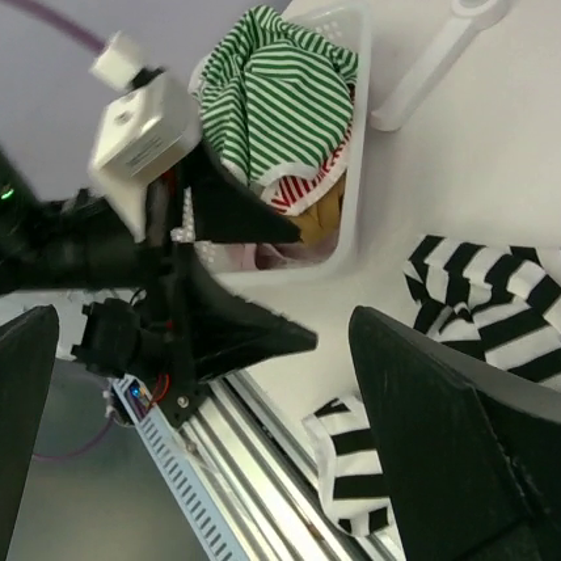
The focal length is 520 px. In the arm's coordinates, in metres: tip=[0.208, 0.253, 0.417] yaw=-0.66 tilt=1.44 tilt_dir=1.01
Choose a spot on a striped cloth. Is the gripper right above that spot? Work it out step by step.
Striped cloth: at (536, 312)
Where the gripper would land: (494, 472)
Gap right in the image ≈ 0.069 m
Gap up in the image ≈ 0.110 m
Image right, in the arm's axes = (cos(yaw), sin(yaw)) = (cos(-0.66), sin(-0.66)) = (0.790, -0.613)
Image up, in the arm's axes = (-sin(yaw), cos(yaw)) = (0.613, 0.790)
Move = gap right · image right + gap up · image up = 0.069 · (0.790, -0.613) + 0.110 · (0.613, 0.790) = (0.122, 0.045) m
Goal = tip + move = (0.208, 0.253) + (0.122, 0.045) = (0.330, 0.298) m
Distance to move = √(0.122² + 0.045²) = 0.130 m
Lined up (within 0.02 m)? 0.130 ≥ 0.02, so no
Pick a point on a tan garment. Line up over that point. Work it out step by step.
Tan garment: at (317, 220)
Where the gripper would land: (494, 472)
Gap right in the image ≈ -0.097 m
Gap up in the image ≈ 0.255 m
Image right, in the arm's axes = (cos(yaw), sin(yaw)) = (cos(-0.66), sin(-0.66)) = (0.790, -0.613)
Image up, in the arm's axes = (-sin(yaw), cos(yaw)) = (0.613, 0.790)
Move = gap right · image right + gap up · image up = -0.097 · (0.790, -0.613) + 0.255 · (0.613, 0.790) = (0.080, 0.261) m
Goal = tip + move = (0.208, 0.253) + (0.080, 0.261) = (0.288, 0.514) m
Distance to move = √(0.080² + 0.261²) = 0.273 m
Lined up to begin with (within 0.02 m)? 0.273 ≥ 0.02, so no
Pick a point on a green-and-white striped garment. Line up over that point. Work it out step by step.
Green-and-white striped garment: at (274, 98)
Where the gripper would land: (494, 472)
Gap right in the image ≈ -0.085 m
Gap up in the image ≈ 0.351 m
Image right, in the arm's axes = (cos(yaw), sin(yaw)) = (cos(-0.66), sin(-0.66)) = (0.790, -0.613)
Image up, in the arm's axes = (-sin(yaw), cos(yaw)) = (0.613, 0.790)
Move = gap right · image right + gap up · image up = -0.085 · (0.790, -0.613) + 0.351 · (0.613, 0.790) = (0.148, 0.329) m
Goal = tip + move = (0.208, 0.253) + (0.148, 0.329) = (0.356, 0.582) m
Distance to move = √(0.148² + 0.329²) = 0.361 m
Lined up to begin with (within 0.02 m)? 0.361 ≥ 0.02, so no
